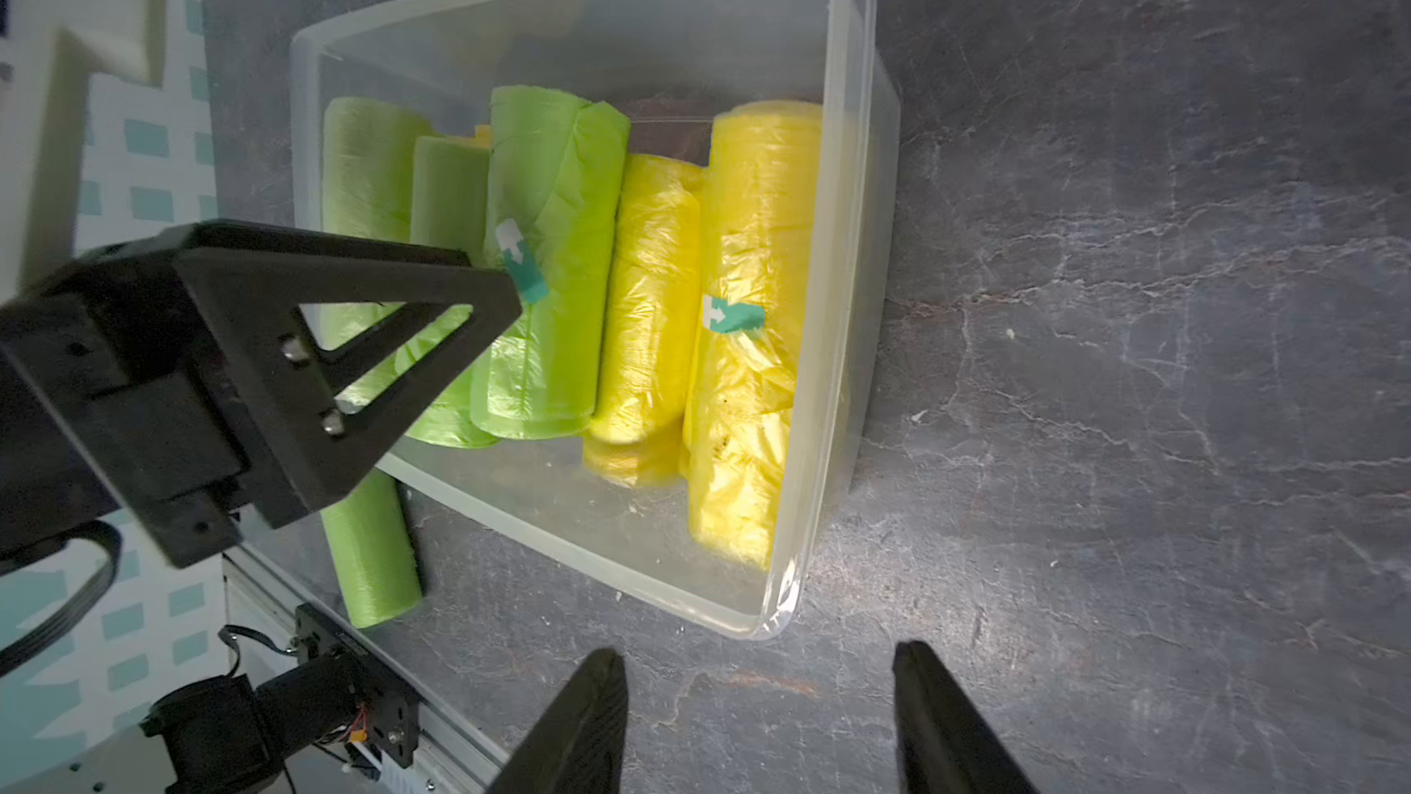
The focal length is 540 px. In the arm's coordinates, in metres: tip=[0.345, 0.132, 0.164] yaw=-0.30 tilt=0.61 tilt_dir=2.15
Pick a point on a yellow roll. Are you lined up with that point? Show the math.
Yellow roll: at (763, 169)
Spot straight below the gripper: (931, 477)
Offset right in the image ~ -0.034 m
Offset up in the image ~ 0.102 m
Image right, in the arm's axes = (cos(yaw), sin(yaw)) = (cos(-0.30), sin(-0.30)) = (0.955, -0.296)
Image up, in the arm's axes = (-sin(yaw), cos(yaw)) = (0.296, 0.955)
Move = offset right * image right + offset up * image up = -0.034 * (0.955, -0.296) + 0.102 * (0.296, 0.955) = (-0.002, 0.107) m
New position = tip + move = (0.345, 0.132) + (-0.002, 0.107) = (0.343, 0.239) m
Length of the move = sqrt((-0.002)**2 + 0.107**2) = 0.107 m
Lined up (within 0.02 m)? 0.107 >= 0.02, so no
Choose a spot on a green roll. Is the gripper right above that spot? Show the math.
Green roll: at (558, 139)
Spot straight below the gripper: (931, 477)
Offset right in the image ~ -0.123 m
Offset up in the image ~ 0.125 m
Image right, in the arm's axes = (cos(yaw), sin(yaw)) = (cos(-0.30), sin(-0.30)) = (0.955, -0.296)
Image up, in the arm's axes = (-sin(yaw), cos(yaw)) = (0.296, 0.955)
Move = offset right * image right + offset up * image up = -0.123 * (0.955, -0.296) + 0.125 * (0.296, 0.955) = (-0.080, 0.156) m
New position = tip + move = (0.345, 0.132) + (-0.080, 0.156) = (0.265, 0.288) m
Length of the move = sqrt((-0.080)**2 + 0.156**2) = 0.175 m
Lined up (within 0.02 m)? 0.175 >= 0.02, so no
